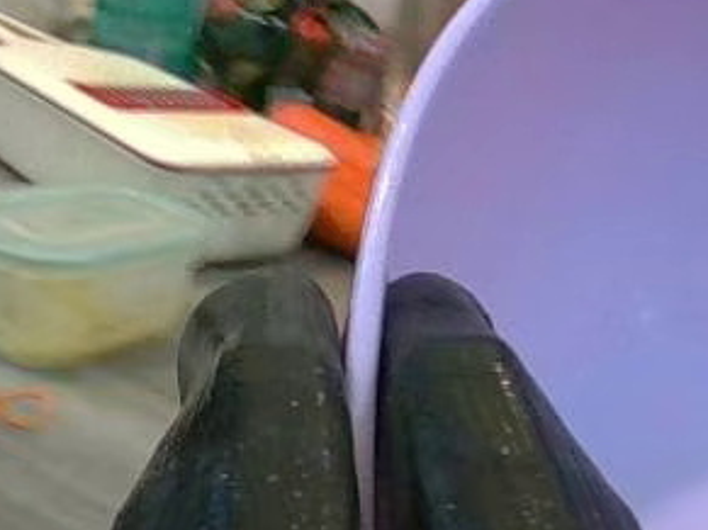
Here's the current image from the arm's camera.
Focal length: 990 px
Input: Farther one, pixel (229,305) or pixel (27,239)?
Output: pixel (27,239)
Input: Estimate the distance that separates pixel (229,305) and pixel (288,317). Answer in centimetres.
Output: 0.5
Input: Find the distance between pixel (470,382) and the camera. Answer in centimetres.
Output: 7.1
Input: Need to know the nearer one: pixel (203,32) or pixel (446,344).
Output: pixel (446,344)
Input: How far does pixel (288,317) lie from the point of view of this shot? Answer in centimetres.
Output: 7.8
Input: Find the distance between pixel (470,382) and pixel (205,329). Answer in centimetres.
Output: 2.2
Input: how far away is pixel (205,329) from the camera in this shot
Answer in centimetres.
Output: 7.9
